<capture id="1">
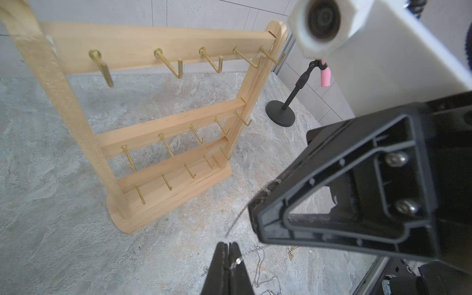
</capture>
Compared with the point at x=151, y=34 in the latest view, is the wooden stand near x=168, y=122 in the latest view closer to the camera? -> No.
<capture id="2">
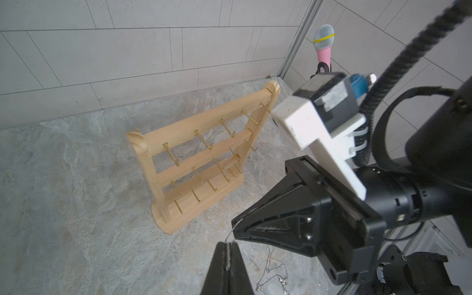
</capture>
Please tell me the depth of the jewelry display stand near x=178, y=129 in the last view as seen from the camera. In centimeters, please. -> 19.0cm.
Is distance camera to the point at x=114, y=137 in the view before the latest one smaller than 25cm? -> Yes.
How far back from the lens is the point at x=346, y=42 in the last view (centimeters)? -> 58.7cm.
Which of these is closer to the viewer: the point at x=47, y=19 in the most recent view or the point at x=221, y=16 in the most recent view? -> The point at x=47, y=19 in the most recent view.
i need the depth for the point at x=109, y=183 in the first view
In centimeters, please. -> 18.5cm.
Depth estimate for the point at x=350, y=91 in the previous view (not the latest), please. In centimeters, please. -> 10.3cm.
